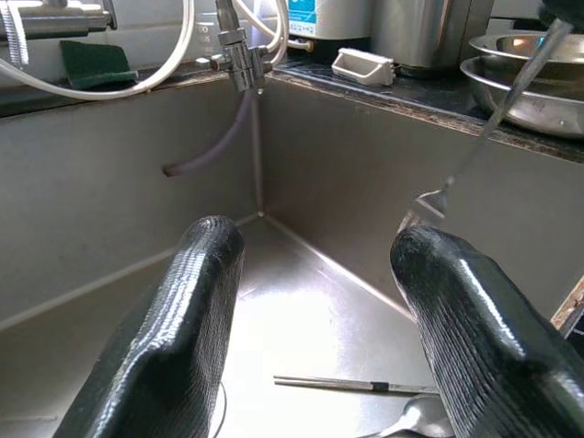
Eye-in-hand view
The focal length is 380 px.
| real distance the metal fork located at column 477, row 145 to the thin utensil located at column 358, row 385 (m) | 0.251 |
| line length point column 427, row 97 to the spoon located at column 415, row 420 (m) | 0.301 |
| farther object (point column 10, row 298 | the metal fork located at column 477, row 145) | point column 10, row 298 |
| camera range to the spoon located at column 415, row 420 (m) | 0.330 |
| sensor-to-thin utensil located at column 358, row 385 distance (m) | 0.367 |
